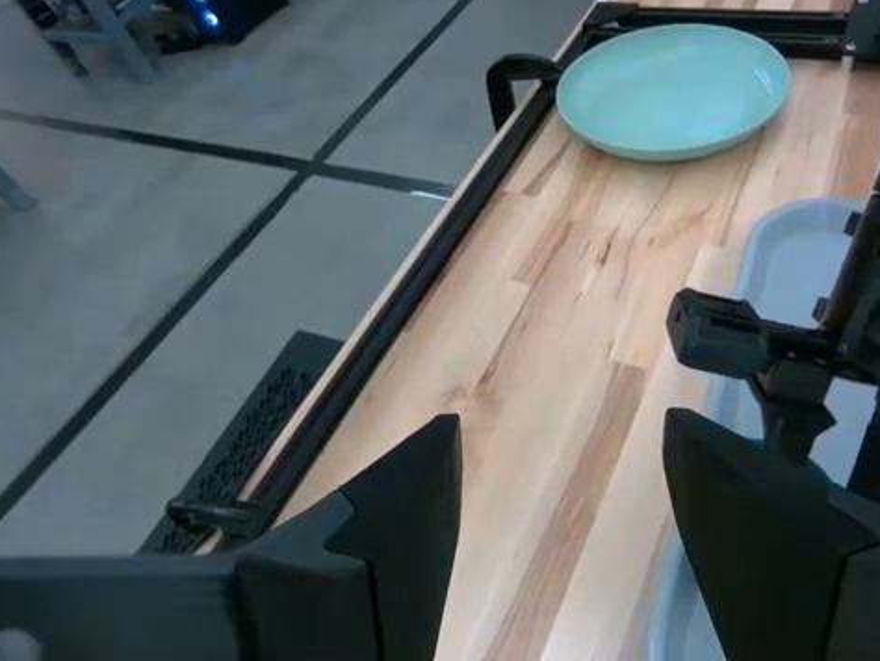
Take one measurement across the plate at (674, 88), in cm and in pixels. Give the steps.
True size ≈ 24.8 cm
Edge pixels: (557, 92), (786, 92)
Apparent size = 786 - 557 = 229 px
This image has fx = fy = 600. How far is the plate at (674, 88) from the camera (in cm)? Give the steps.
Distance = focal length × true size / apparent size = 600 × 24.8 / 229 = 65.0 cm
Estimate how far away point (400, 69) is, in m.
2.791
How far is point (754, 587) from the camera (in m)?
0.075
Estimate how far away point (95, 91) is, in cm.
326.1
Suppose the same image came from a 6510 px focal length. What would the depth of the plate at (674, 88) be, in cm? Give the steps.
Distance = focal length × true size / apparent size = 6510 × 24.8 / 229 = 705.0 cm
